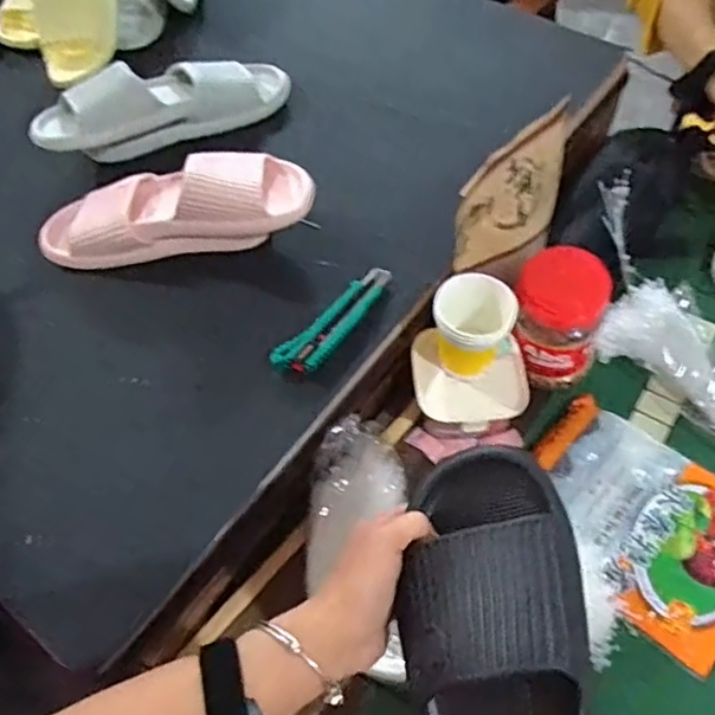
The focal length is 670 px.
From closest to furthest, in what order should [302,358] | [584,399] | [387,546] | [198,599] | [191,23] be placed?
[387,546]
[198,599]
[302,358]
[584,399]
[191,23]

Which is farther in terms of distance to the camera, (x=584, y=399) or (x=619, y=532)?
(x=584, y=399)

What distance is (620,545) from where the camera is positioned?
62.6 centimetres

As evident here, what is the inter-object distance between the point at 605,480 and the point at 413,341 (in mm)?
237

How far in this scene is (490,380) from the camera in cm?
68.3

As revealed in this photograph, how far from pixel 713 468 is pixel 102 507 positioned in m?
0.674

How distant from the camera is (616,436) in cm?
69.1

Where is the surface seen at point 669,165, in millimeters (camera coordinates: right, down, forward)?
(391, -241, 839)

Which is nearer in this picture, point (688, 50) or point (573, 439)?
point (573, 439)

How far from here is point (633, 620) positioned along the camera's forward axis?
1.858ft

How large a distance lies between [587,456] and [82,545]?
0.574 m

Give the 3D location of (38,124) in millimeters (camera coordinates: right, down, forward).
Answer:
(-372, -271, 782)

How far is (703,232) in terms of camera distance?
852 mm

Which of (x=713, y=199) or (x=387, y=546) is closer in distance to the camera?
(x=387, y=546)

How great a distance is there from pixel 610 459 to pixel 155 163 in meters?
0.641

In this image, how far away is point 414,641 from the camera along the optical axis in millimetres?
383

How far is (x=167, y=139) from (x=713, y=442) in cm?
71.0

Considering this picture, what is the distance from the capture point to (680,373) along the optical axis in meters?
0.690

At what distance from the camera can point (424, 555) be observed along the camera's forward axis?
39.3 centimetres

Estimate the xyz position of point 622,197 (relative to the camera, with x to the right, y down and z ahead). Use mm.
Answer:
(306, -186, 775)

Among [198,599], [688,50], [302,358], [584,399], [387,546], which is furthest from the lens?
[688,50]

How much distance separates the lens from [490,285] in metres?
0.624

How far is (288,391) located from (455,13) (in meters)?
0.673
